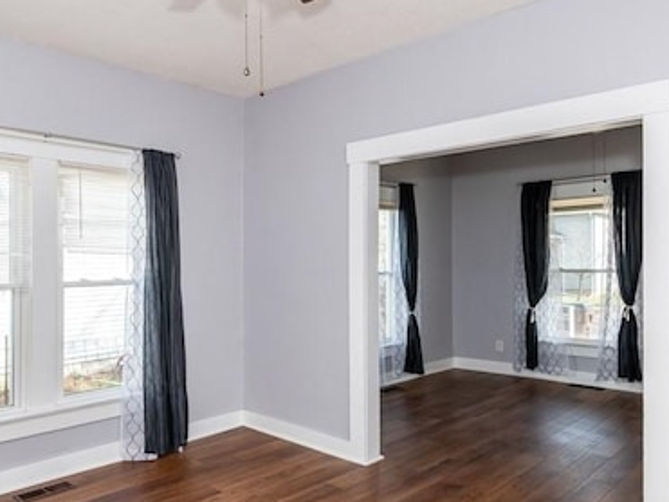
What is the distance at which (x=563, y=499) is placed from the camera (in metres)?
3.42

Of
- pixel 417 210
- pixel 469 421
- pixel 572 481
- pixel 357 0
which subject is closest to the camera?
pixel 357 0

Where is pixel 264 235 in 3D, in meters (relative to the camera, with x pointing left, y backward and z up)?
(0.60, -4.59, 0.12)

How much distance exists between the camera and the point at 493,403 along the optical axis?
576 centimetres

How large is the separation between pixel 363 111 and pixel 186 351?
220 centimetres

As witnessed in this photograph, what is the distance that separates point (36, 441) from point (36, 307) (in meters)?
0.87

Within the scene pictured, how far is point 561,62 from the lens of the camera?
10.5 ft

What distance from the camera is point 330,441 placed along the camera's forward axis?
406cm

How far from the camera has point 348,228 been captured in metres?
4.03

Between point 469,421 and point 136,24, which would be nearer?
point 136,24

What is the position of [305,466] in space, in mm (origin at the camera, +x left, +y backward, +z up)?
(208, -3756, -1500)

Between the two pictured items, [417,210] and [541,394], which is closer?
[541,394]

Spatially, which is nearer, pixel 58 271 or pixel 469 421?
pixel 58 271

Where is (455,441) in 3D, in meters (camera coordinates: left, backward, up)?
(-0.93, -4.48, -1.51)

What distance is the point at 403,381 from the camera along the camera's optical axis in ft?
22.2

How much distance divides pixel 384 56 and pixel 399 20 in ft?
1.61

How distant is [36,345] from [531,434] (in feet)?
12.7

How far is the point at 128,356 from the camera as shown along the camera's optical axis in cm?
375

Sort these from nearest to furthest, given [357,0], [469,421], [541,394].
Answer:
1. [357,0]
2. [469,421]
3. [541,394]

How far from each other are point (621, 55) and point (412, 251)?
4.05m

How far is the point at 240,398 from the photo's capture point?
463cm

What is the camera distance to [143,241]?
3831mm

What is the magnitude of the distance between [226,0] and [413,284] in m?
4.58
